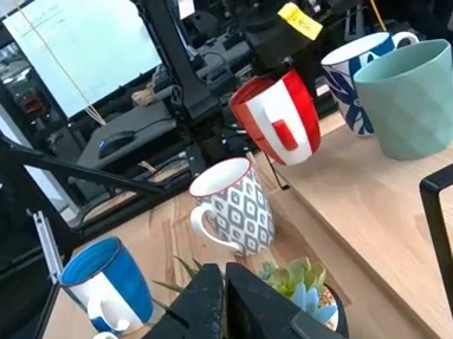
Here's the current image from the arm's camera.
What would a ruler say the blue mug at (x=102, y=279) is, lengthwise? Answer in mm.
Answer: Around 122 millimeters long.
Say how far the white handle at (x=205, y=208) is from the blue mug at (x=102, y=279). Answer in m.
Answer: Around 0.142 meters.
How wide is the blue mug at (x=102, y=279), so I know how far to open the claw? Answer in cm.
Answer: It measures about 8.3 centimeters.
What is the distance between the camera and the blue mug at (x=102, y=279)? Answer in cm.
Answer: It's roughly 43.1 centimeters from the lens.
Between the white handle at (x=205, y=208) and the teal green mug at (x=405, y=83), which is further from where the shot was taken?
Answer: I'd go with the white handle.
